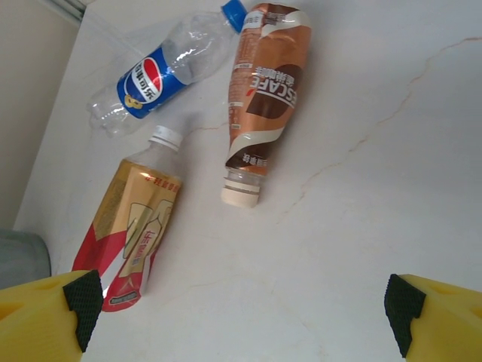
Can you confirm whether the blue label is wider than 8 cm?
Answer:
No.
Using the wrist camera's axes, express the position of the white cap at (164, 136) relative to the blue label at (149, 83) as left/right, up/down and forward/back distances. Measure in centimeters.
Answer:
2.4 cm right; 6.2 cm down; 2.8 cm back.
